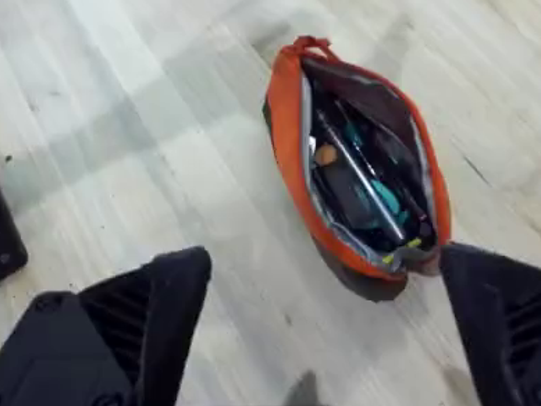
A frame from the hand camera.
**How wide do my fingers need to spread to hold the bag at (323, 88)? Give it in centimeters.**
10.7 cm

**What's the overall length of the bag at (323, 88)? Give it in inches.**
8.6 in

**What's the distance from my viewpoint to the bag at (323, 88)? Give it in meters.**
0.441 m

